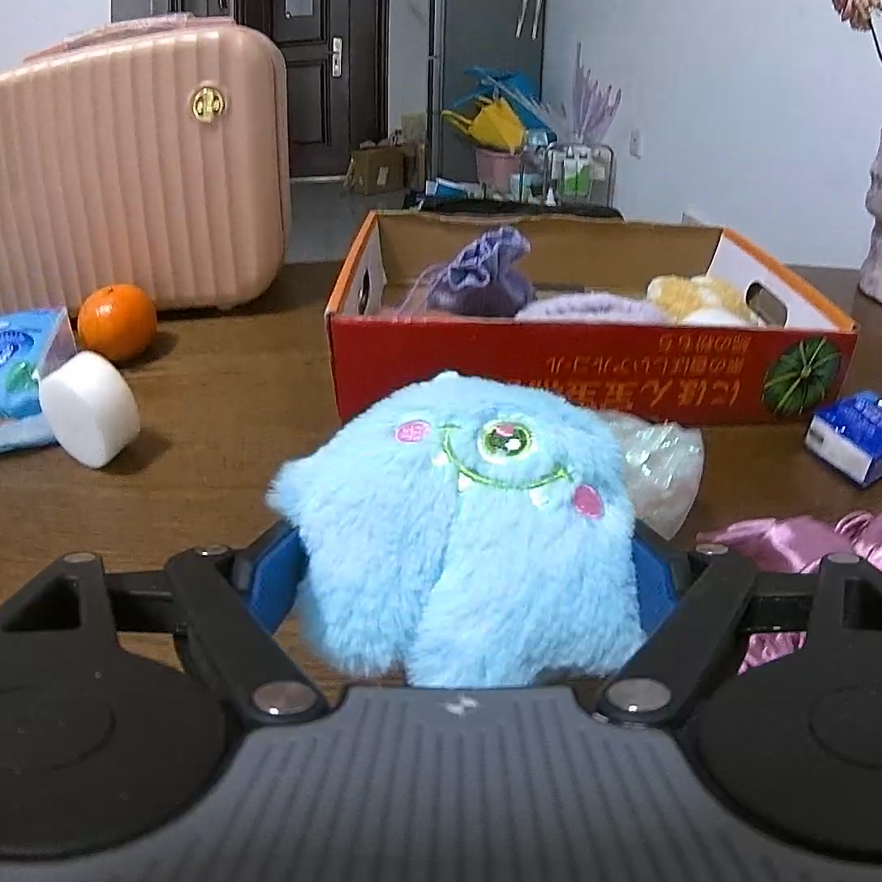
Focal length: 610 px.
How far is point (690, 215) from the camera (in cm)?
151.0
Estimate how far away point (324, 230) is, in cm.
334.4
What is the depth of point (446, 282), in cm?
36.6
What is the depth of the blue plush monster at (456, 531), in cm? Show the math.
Real size ≈ 7.3 cm
Endpoints: (303, 546), (635, 515)
Size in pixels = sqrt((635 - 303)^2 + (546 - 515)^2) = 333 px
Depth = focal length * real size / size in pixels = 610 * 7.3 / 333 = 13.4 cm
